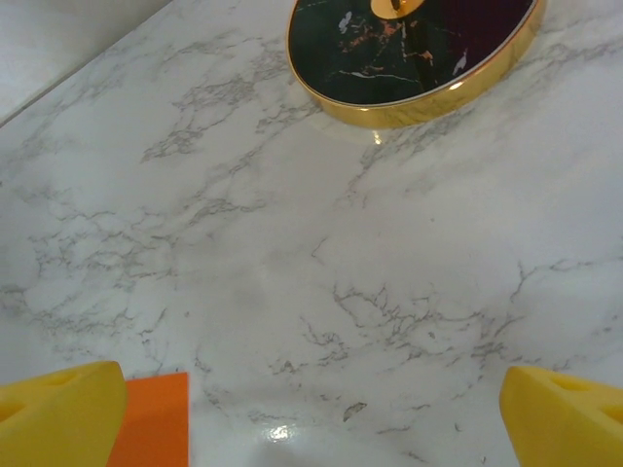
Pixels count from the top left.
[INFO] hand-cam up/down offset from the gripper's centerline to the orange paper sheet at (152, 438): 14.4 cm down.
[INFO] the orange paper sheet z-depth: 23.9 cm.
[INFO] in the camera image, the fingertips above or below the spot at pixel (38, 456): Above.
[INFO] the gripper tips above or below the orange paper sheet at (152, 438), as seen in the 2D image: Above.
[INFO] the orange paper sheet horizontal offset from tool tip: 10.2 cm left.
